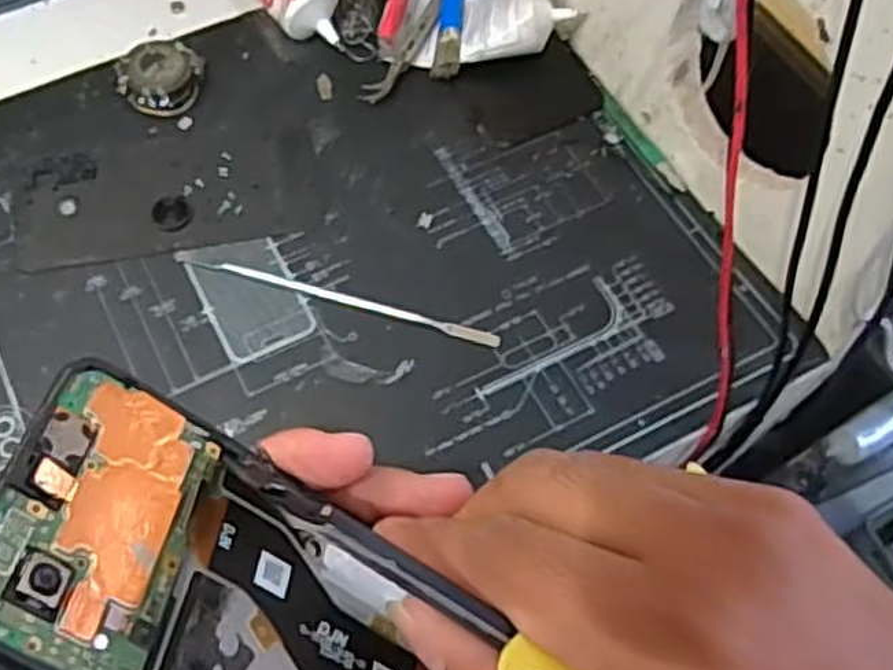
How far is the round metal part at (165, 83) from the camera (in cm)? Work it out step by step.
Endpoints: (115, 79), (203, 79)
Real span ≈ 5.0 cm
Span in pixels = 203 - 115 = 88 px
Focal length ≈ 890 px
Depth = focal length × real span / span in pixels = 890 × 5.0 / 88 = 50.6 cm
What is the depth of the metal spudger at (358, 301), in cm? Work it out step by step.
Endpoints: (176, 255), (500, 343)
Real span ≈ 16.7 cm
Span in pixels = √((500 - 176)² + (343 - 255)²) = 336 px
Depth = focal length × real span / span in pixels = 890 × 16.7 / 336 = 44.2 cm
